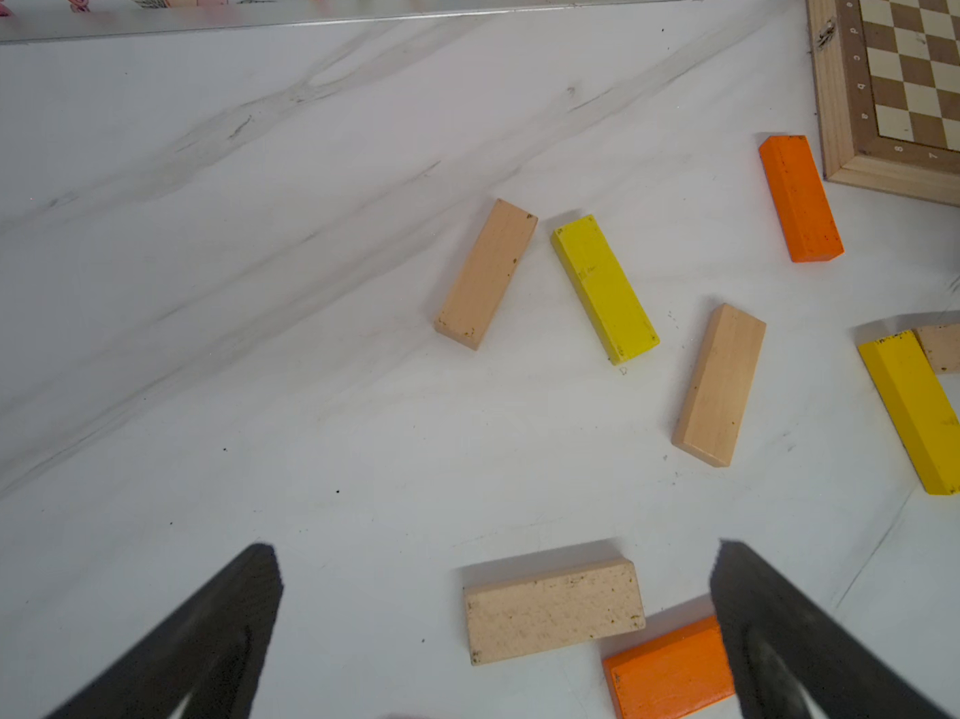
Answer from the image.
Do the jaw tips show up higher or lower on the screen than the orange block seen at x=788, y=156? Lower.
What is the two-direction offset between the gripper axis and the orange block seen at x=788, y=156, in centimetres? Right 20.6 cm and up 3.3 cm.
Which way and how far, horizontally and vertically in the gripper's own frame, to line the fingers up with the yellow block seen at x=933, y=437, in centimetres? Right 25.8 cm and down 9.7 cm.
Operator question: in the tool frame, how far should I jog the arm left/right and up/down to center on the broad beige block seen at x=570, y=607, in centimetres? Right 3.6 cm and down 13.7 cm.
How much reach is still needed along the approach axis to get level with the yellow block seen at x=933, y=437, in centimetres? 14.8 cm.
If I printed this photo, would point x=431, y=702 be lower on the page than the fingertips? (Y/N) Y.
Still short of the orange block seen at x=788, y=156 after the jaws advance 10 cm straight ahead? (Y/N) Y.
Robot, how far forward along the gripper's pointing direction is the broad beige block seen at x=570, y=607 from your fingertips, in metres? 0.079 m.
